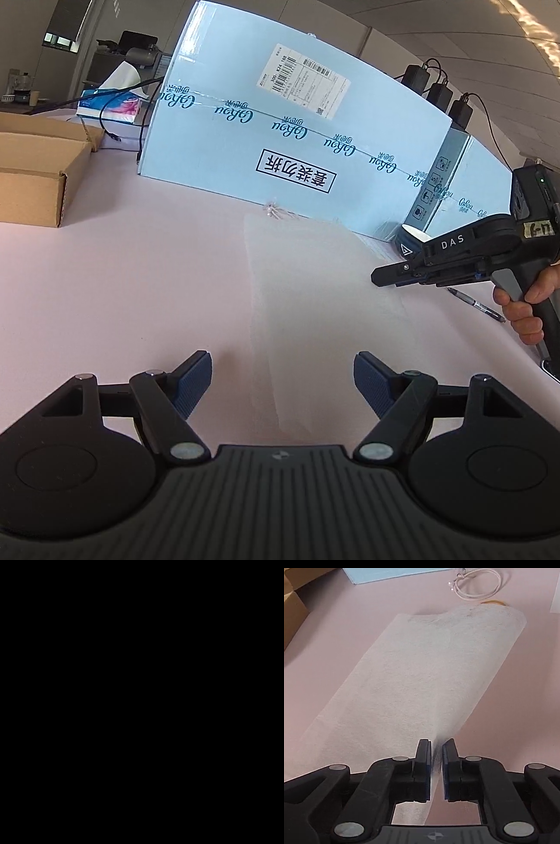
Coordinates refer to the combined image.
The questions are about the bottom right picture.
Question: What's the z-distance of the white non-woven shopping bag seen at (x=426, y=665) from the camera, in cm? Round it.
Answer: 25cm.

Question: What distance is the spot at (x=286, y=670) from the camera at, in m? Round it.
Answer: Roughly 0.37m.

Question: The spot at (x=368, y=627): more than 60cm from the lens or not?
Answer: no

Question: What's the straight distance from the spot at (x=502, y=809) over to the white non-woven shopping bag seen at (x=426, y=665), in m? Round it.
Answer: approx 0.19m

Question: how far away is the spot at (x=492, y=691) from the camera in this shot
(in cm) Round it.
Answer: That's 21cm.

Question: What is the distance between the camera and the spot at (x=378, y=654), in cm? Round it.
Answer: It's about 29cm away.

